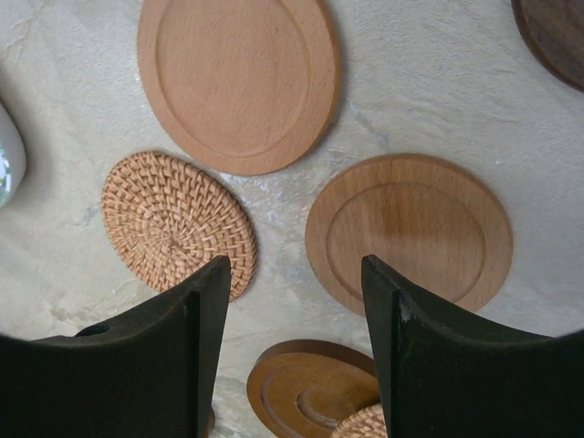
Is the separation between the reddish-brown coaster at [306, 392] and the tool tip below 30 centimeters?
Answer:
Yep.
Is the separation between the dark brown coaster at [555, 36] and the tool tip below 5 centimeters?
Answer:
Nope.
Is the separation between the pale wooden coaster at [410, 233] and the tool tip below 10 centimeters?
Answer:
Yep.
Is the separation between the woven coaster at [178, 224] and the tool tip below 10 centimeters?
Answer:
Yep.
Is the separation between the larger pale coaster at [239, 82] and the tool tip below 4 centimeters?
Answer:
Nope.
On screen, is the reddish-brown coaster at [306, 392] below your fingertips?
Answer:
Yep.
